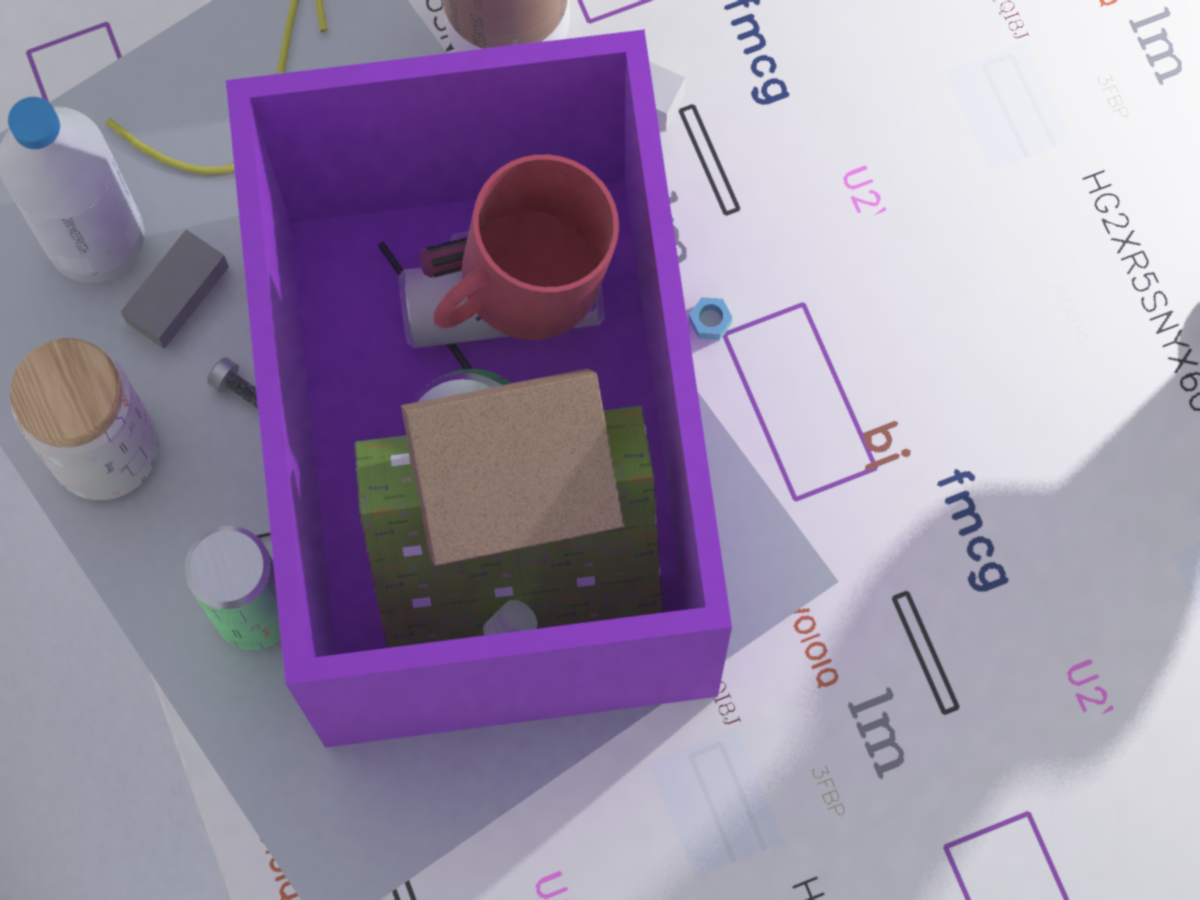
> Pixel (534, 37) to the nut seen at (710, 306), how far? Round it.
0.2 m
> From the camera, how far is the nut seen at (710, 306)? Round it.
1.8 m
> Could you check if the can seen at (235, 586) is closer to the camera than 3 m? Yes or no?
yes
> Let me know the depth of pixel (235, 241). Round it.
1.9 m
